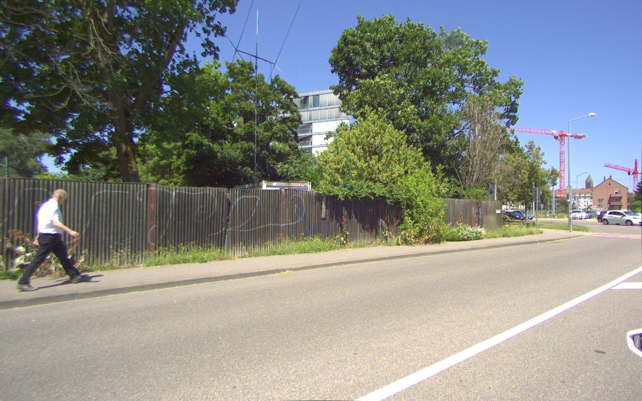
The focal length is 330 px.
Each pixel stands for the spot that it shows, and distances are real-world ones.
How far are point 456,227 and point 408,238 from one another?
3354 millimetres

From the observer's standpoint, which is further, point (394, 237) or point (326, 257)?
point (394, 237)

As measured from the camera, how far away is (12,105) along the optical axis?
49.4ft

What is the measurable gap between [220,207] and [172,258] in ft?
6.25

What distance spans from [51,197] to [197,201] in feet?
11.5

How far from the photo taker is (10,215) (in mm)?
7100

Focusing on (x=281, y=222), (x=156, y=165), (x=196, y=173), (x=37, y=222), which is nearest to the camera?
(x=37, y=222)

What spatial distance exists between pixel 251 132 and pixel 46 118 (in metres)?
15.7

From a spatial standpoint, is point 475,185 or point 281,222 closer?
point 281,222

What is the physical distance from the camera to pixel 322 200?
12061 millimetres

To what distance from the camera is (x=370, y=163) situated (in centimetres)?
1621

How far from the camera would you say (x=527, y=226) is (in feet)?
69.5

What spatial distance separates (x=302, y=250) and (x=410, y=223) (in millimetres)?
6398

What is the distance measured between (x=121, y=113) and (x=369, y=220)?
12.8 metres

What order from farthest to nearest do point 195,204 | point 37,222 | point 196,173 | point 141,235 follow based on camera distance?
point 196,173, point 195,204, point 141,235, point 37,222

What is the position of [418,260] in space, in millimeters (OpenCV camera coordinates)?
(2782, 1628, 9604)

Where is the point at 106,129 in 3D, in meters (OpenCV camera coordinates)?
(-10.99, -3.55, 16.66)

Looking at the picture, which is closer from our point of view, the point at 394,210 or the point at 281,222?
the point at 281,222

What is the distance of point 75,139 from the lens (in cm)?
1653

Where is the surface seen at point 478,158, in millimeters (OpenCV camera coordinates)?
(9472, -2589, 20093)

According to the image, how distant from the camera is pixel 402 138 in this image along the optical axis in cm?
2132

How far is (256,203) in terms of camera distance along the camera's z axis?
1050 centimetres

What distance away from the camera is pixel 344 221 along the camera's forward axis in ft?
41.8
